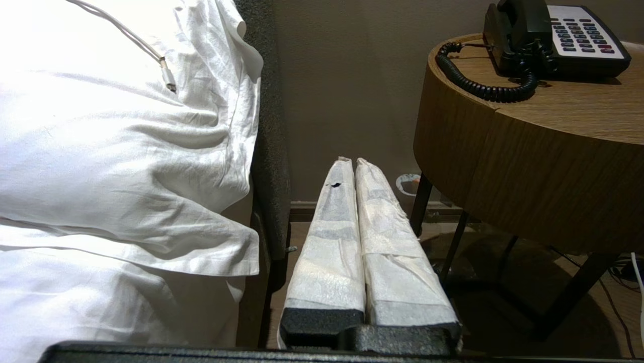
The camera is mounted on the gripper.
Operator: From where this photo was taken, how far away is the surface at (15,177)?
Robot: 24.2 centimeters
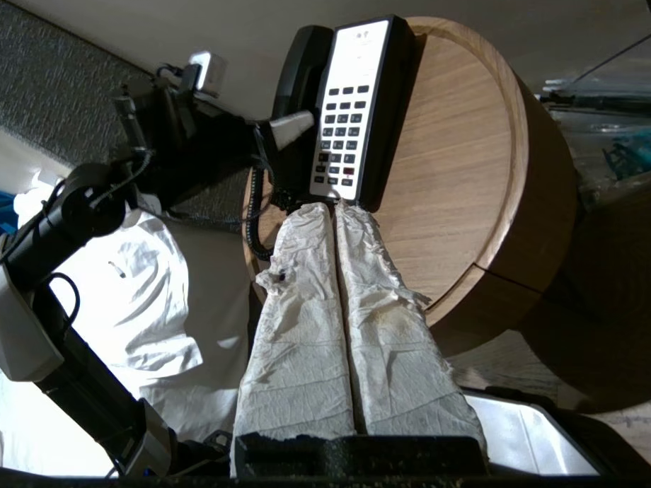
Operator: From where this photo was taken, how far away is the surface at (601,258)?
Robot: 90.2 centimeters
